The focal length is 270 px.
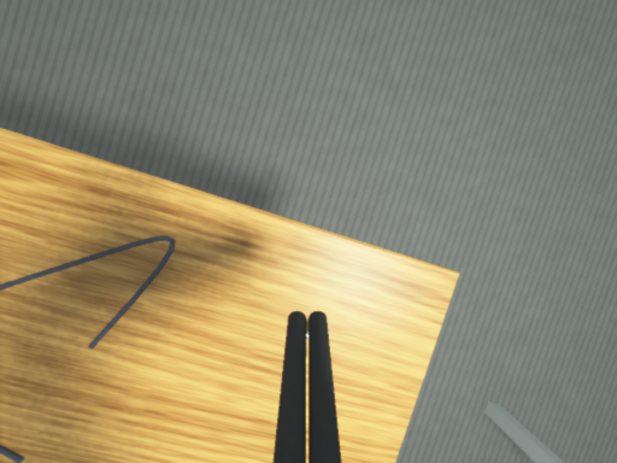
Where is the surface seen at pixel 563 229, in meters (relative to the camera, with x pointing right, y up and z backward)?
(1.151, 0.008, -1.236)

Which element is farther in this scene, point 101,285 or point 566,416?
point 566,416

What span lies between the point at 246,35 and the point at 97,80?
58.3 centimetres

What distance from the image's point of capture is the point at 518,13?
45.32 inches

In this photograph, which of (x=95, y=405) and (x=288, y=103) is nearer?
(x=95, y=405)

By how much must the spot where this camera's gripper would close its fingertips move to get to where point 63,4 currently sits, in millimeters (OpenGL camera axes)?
(-890, 869, -874)

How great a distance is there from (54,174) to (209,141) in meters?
0.934

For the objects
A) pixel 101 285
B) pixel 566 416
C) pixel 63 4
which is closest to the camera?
pixel 101 285

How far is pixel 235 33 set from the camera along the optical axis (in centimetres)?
105.4

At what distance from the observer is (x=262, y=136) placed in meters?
1.089

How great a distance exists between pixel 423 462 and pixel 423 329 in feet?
4.767

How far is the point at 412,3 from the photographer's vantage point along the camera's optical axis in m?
1.108

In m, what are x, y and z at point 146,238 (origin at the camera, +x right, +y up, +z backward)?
(-0.130, -0.005, -0.220)

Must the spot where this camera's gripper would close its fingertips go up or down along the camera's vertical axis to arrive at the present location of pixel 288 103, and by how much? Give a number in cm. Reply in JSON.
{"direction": "up", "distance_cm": 55.5}

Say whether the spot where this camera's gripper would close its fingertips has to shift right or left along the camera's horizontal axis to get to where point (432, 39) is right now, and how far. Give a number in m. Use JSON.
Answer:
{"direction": "right", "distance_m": 0.508}

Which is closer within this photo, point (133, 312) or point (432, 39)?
point (133, 312)

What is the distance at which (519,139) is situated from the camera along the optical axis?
1189mm

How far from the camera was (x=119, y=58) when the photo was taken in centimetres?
102.3

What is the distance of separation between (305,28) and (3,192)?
118.1 centimetres

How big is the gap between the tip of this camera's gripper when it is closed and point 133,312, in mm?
177

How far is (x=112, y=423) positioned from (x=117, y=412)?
0.033ft

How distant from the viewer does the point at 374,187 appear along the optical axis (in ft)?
3.752

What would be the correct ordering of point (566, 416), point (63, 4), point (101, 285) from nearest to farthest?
point (101, 285) < point (63, 4) < point (566, 416)

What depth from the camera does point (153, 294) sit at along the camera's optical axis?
22.4cm

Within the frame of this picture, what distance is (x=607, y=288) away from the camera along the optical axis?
1.277m

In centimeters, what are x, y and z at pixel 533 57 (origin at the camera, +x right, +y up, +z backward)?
(96.1, 74.4, -117.0)

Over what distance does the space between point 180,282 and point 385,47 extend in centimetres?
125.5
